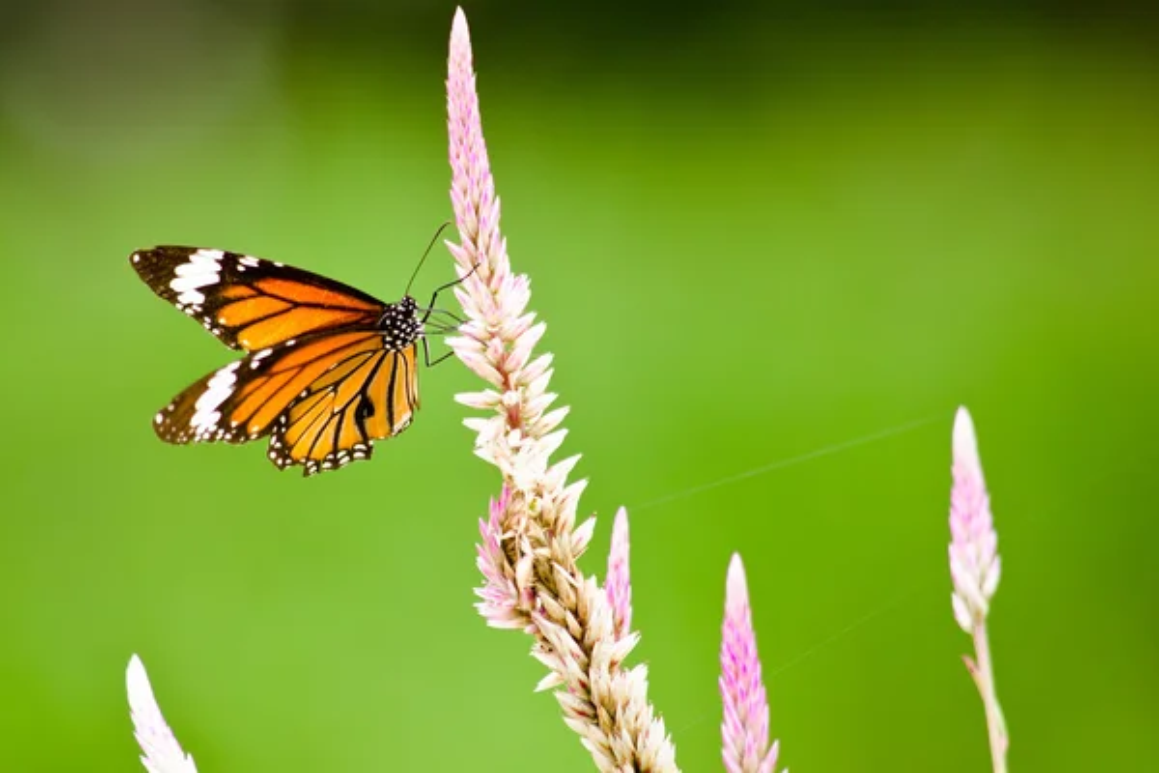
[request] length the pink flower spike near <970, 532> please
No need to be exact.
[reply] ~35 mm
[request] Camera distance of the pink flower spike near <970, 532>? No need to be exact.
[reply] ~276 mm
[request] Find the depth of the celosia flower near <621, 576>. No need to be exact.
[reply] ~289 mm
